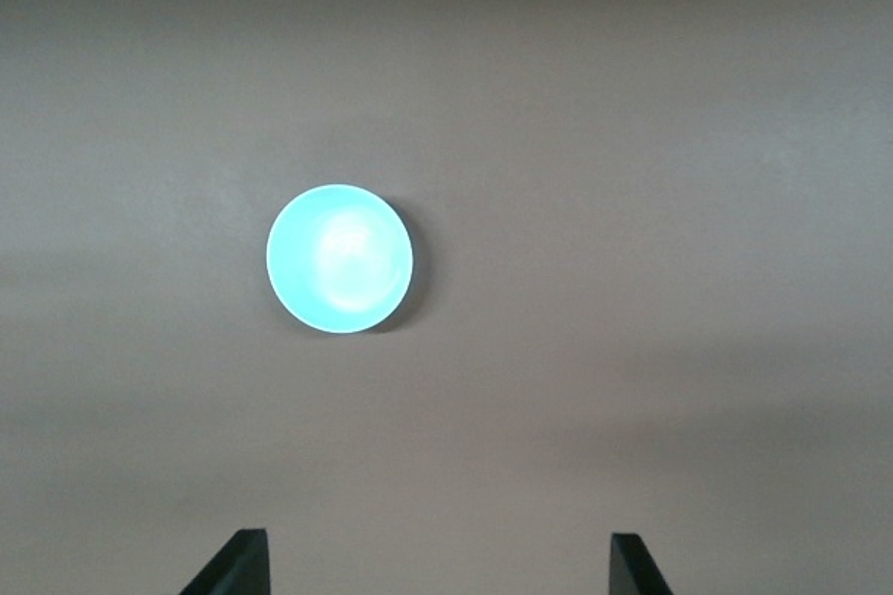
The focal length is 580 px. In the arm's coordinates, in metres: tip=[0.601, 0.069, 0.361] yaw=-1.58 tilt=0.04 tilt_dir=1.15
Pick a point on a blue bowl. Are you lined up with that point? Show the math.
Blue bowl: at (337, 260)
Where the gripper would land: (480, 360)
Error right in the picture ≈ -0.124 m
Error up in the picture ≈ 0.091 m
Picture right, in the arm's axes = (cos(yaw), sin(yaw)) = (cos(-1.58), sin(-1.58)) = (-0.009, -1.000)
Picture up, in the arm's axes = (-sin(yaw), cos(yaw)) = (1.000, -0.009)
Move = error right × picture right + error up × picture up = -0.124 × (-0.009, -1.000) + 0.091 × (1.000, -0.009) = (0.092, 0.123) m
Target = tip + move = (0.601, 0.069) + (0.092, 0.123) = (0.693, 0.192) m
Length of the move = √(0.092² + 0.123²) = 0.154 m
Lined up (within 0.02 m)? 0.154 ≥ 0.02, so no
